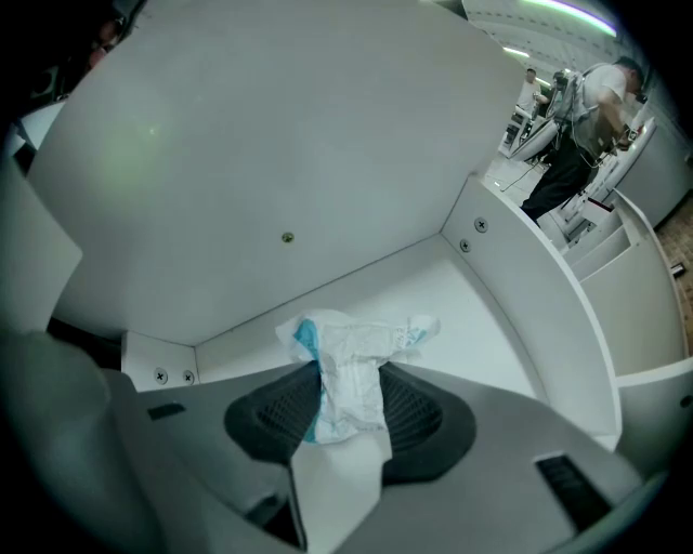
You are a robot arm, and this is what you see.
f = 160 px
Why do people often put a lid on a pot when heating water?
A lid keeps heat in, so the water boils faster.
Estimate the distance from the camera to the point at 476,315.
5.6 in.
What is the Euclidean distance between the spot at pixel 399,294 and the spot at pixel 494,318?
4.4 in.
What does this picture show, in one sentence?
A gripper with dark textured fingers holds a crumpled white and blue item, possibly a diaper or wrapper, over a white compartment, with people in the background.
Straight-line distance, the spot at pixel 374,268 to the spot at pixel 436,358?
4.3 in.
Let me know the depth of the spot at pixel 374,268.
6.8 in.
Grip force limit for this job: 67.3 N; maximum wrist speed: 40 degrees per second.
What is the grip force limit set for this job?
The grip force limit is 67.3 N.
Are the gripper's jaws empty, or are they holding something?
They are holding something soft and white with blue markings.
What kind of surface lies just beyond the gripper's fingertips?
A smooth white panel
